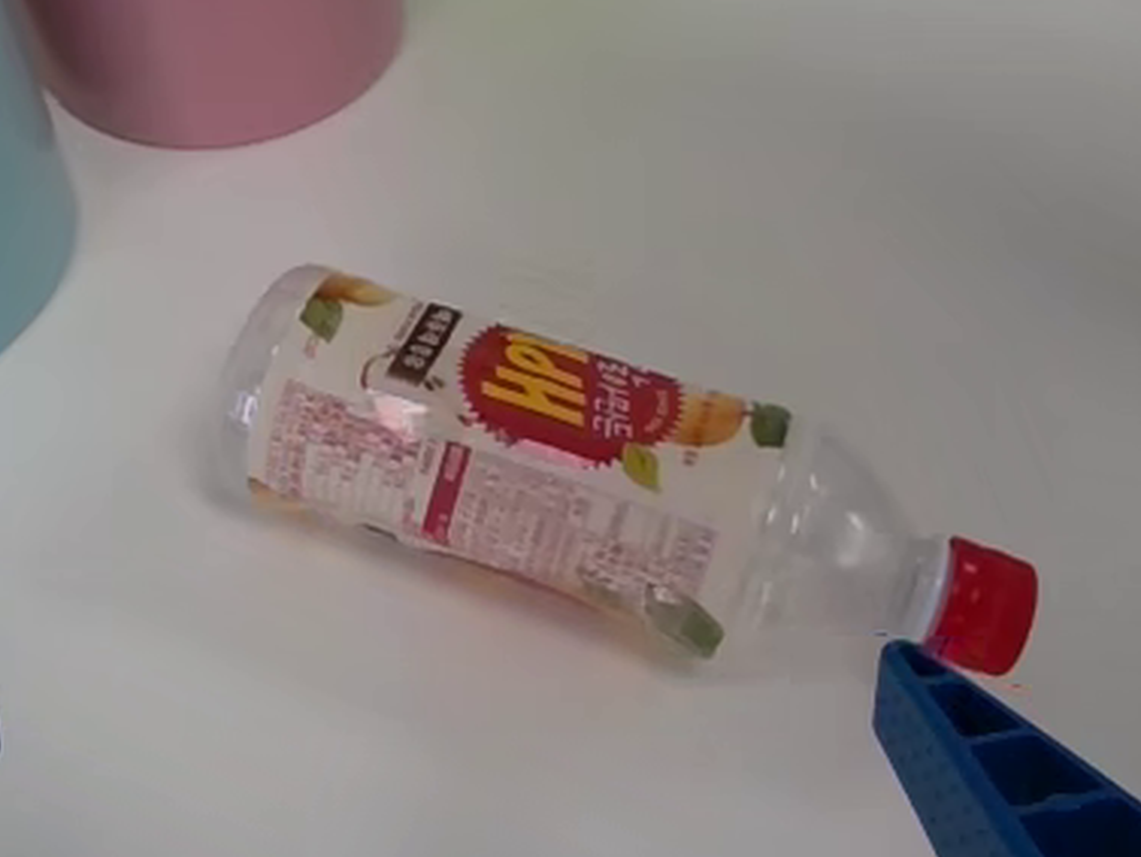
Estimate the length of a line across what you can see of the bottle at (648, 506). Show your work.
Actual size: about 20.9 cm
Endpoints: (226, 377), (1031, 624)
Size in the image = sqrt((1031 - 226)^2 + (624 - 377)^2) = 842 px
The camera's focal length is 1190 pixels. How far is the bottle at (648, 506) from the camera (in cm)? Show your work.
Depth = focal length * actual size / size in the image = 1190 * 20.9 / 842 = 29.5 cm
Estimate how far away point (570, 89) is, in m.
0.464
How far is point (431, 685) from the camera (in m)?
0.322
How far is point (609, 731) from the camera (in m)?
0.314
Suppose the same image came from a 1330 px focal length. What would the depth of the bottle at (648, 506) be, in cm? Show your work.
Depth = focal length * actual size / size in the image = 1330 * 20.9 / 842 = 33.0 cm
